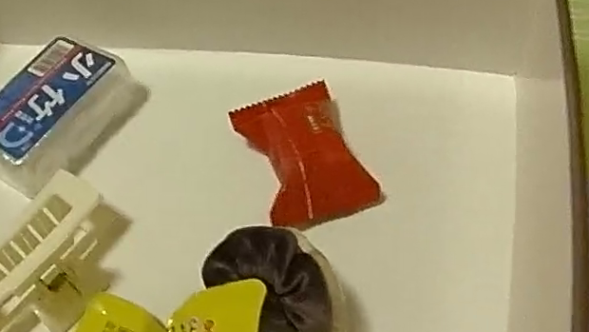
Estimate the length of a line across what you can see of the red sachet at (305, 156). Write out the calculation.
Actual span ≈ 6.4 cm
Opposite edges: (281, 96), (331, 218)
Apparent span = √((331 − 281)² + (218 − 96)²) = 132 px
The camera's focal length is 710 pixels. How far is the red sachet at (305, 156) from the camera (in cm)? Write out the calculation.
Distance = focal length × actual span / apparent span = 710 × 6.4 / 132 = 34.4 cm
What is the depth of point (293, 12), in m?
0.354
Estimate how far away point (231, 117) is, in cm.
34.2
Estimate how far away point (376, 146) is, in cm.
34.0
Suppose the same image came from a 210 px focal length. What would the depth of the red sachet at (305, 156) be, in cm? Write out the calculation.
Distance = focal length × actual span / apparent span = 210 × 6.4 / 132 = 10.2 cm
